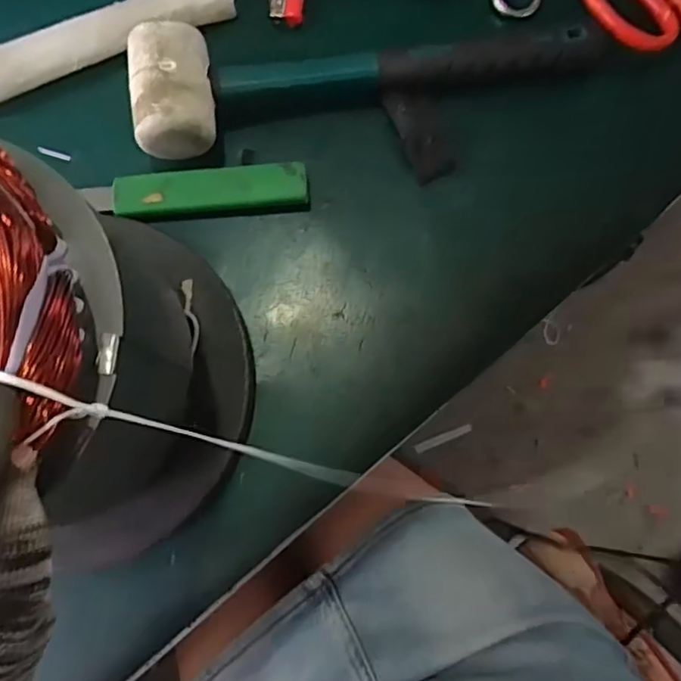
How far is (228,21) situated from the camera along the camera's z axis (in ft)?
1.293

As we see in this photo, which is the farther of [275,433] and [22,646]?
[275,433]

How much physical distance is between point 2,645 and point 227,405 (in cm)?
17.4

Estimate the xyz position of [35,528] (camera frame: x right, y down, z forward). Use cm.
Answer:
(-9.1, 5.6, 17.7)

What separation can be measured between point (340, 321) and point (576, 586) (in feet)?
1.229

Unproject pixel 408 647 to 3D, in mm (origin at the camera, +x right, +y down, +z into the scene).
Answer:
(51, 231, 449)

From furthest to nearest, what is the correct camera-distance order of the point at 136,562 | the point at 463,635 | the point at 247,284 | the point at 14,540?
the point at 463,635, the point at 247,284, the point at 136,562, the point at 14,540

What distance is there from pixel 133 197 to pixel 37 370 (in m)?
0.203

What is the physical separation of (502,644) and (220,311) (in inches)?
12.94

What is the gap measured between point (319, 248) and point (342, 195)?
3.7 cm

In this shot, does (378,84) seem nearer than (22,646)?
No

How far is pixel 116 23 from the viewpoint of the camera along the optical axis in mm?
373

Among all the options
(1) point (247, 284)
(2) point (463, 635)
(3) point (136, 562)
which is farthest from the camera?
(2) point (463, 635)

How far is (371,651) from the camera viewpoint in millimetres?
446

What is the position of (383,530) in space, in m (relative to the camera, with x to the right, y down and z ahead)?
(0.036, 0.159, 0.499)

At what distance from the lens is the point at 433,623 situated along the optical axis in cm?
46.1

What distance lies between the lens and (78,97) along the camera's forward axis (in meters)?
0.389

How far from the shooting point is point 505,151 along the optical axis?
37.3 cm

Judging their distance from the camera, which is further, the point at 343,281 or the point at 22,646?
the point at 343,281

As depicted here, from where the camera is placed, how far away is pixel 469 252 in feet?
1.192

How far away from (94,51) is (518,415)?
2.875 feet

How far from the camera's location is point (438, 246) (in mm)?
360

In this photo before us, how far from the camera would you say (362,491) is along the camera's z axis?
1.606ft
